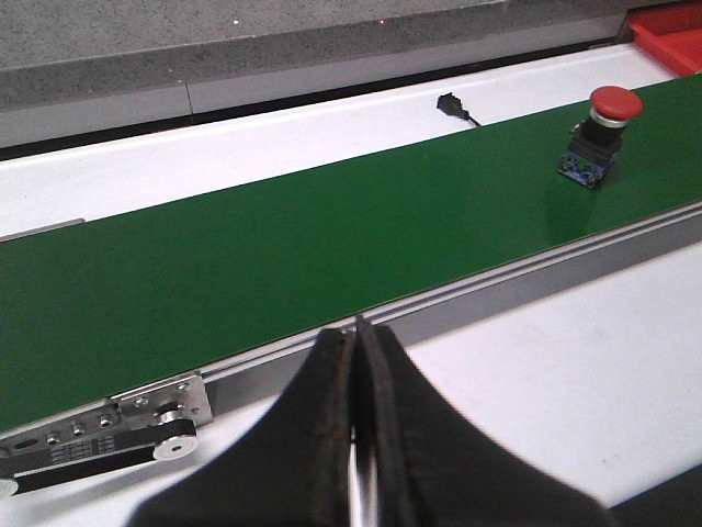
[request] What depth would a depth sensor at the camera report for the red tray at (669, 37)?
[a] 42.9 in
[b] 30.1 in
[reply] [b] 30.1 in
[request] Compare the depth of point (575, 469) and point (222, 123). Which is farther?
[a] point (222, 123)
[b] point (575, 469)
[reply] [a] point (222, 123)
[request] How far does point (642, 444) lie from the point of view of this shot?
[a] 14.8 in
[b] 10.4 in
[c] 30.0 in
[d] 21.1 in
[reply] [a] 14.8 in
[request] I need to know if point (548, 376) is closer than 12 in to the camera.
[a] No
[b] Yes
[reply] [a] No
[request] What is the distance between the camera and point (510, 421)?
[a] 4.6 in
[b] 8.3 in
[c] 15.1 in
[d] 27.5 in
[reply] [c] 15.1 in
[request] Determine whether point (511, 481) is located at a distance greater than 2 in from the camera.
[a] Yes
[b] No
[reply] [a] Yes
